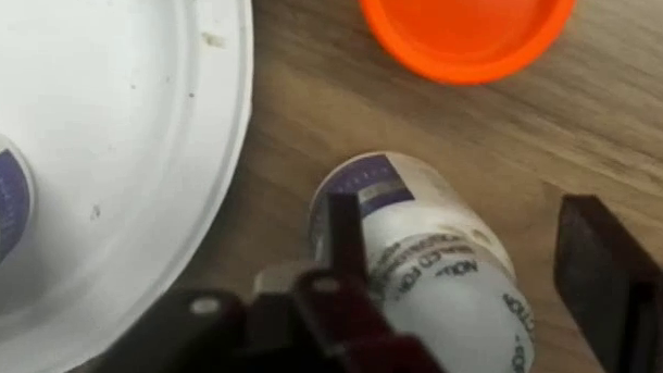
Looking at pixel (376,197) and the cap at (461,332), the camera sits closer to the cap at (461,332).
